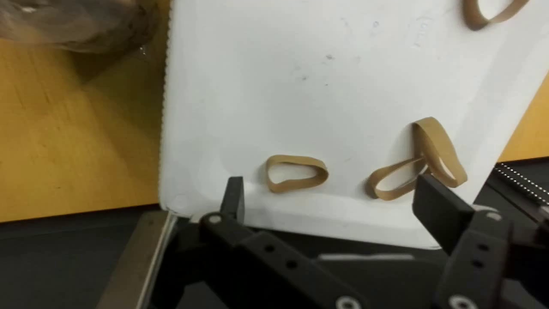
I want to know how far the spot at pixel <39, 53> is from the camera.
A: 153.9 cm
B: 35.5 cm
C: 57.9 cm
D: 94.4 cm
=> B
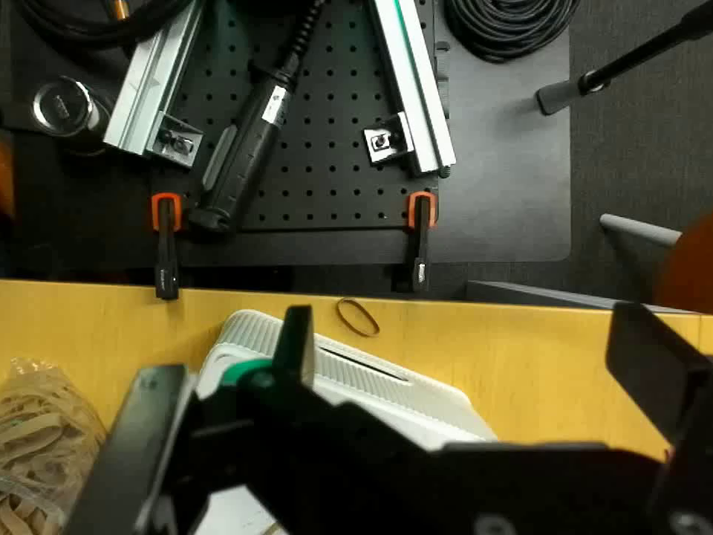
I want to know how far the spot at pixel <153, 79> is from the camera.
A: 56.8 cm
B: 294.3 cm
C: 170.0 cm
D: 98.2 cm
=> A
